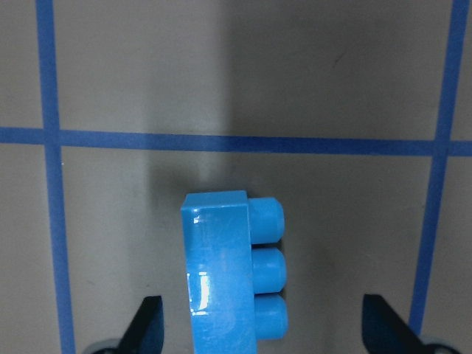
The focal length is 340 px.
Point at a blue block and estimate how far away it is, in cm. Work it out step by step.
Pixel: (231, 276)
Endpoints: (187, 275), (285, 270)
Span in the image = sqrt((285 - 187)^2 + (275 - 270)^2) = 98 px
Actual span: about 5.6 cm
Distance from the camera = focal length * actual span / span in the image = 340 * 5.6 / 98 = 19.4 cm
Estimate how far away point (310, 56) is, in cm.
19.7
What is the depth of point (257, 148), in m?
0.207
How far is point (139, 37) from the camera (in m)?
0.193
